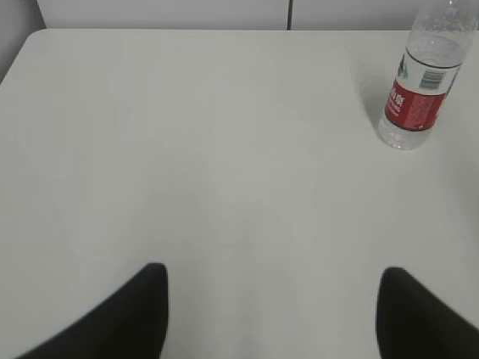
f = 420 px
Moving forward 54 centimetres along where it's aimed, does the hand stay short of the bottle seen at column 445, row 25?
no
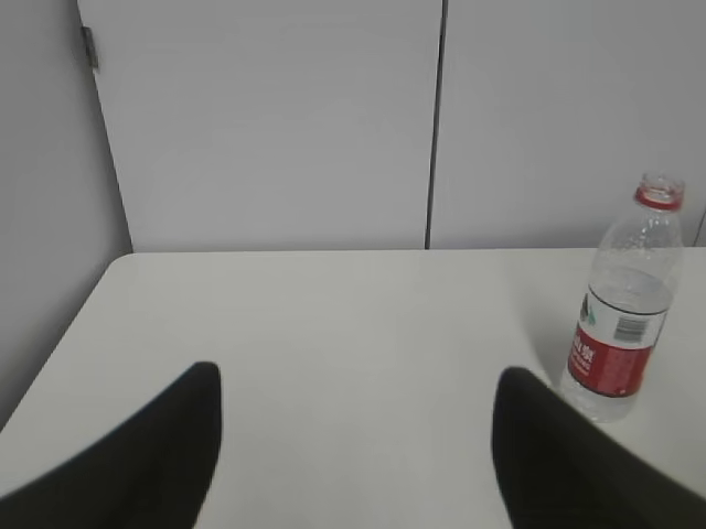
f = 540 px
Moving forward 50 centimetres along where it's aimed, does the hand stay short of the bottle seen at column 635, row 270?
no
